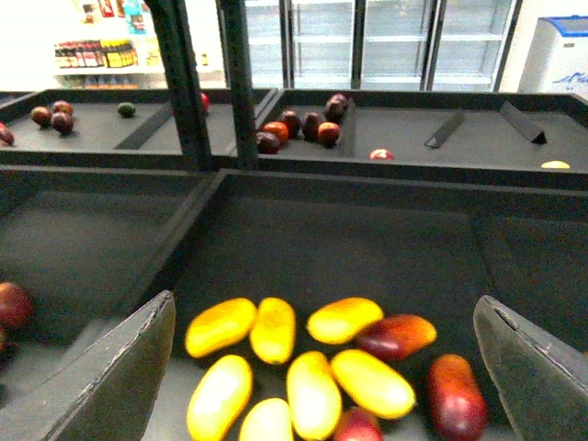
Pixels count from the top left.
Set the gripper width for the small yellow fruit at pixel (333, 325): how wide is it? About 6.0 centimetres.
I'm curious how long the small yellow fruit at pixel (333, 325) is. About 11.0 centimetres.
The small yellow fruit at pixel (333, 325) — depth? About 53.5 centimetres.
